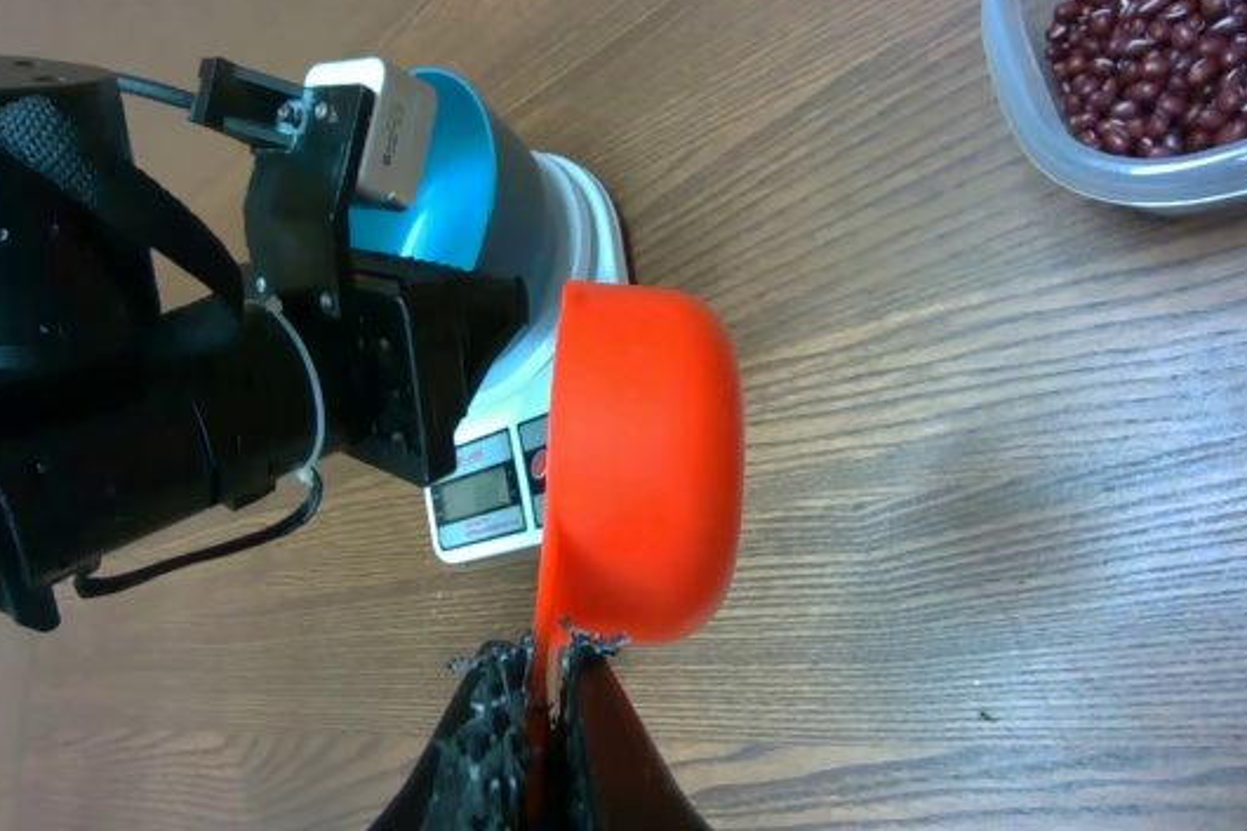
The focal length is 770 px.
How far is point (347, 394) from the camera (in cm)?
24.2
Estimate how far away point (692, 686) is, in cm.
33.5
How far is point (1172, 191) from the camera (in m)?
0.200
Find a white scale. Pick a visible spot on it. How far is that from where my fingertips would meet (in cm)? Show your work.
Where the fingertips would meet: at (559, 684), depth ≈ 9.5 cm
White scale: at (485, 502), depth ≈ 41.3 cm
Forward = object depth - fingertip depth = 41.3 - 9.5 = 31.8 cm
Right of the fingertips ≈ -4.0 cm
Down from the fingertips ≈ 1.8 cm
Total distance = √(forward² + right² + down²) = √(31.8² + (-4.0)² + 1.8²) = 32.1 cm
